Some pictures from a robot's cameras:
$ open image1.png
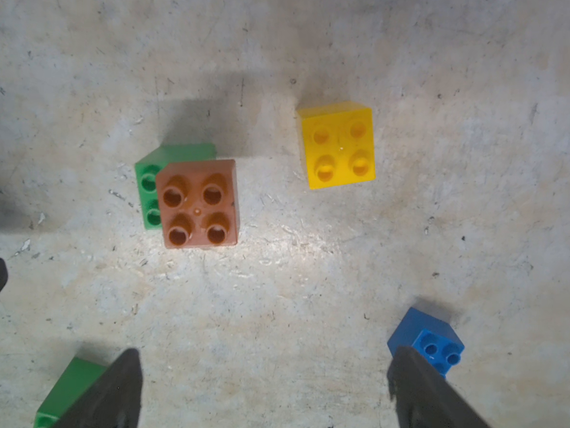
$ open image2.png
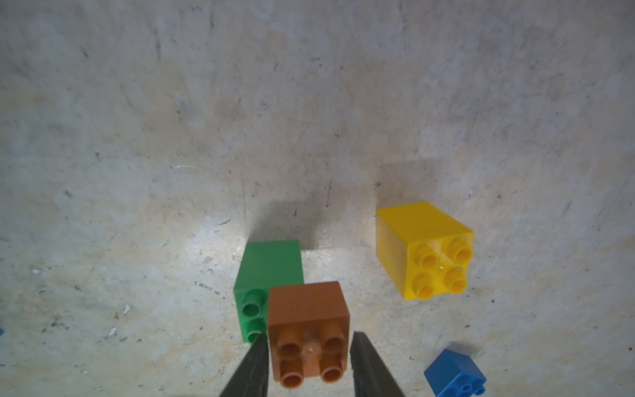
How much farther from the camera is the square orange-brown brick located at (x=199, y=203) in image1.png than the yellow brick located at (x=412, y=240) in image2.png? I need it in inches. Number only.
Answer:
1.4
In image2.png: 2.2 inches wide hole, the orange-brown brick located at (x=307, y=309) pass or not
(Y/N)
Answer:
Y.
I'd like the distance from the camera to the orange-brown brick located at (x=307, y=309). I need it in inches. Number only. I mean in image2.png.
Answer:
3.4
